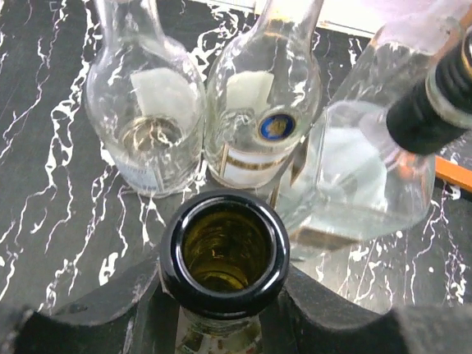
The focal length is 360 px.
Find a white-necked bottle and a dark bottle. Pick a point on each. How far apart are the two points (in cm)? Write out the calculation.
White-necked bottle: at (144, 86), depth ≈ 22.5 cm
Dark bottle: at (224, 244), depth ≈ 12.4 cm
Gap across the image ≈ 10.1 cm
Depth gap = 22.5 - 12.4 = 10.1 cm
Total distance = sqrt(gap across the image^2 + depth gap^2) = sqrt(10.1^2 + 10.1^2) = 14.3 cm
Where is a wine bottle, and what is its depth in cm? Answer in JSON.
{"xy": [350, 199], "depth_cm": 19.0}
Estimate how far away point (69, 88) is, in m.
0.402
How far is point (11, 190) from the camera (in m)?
0.364
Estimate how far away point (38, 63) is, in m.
0.407
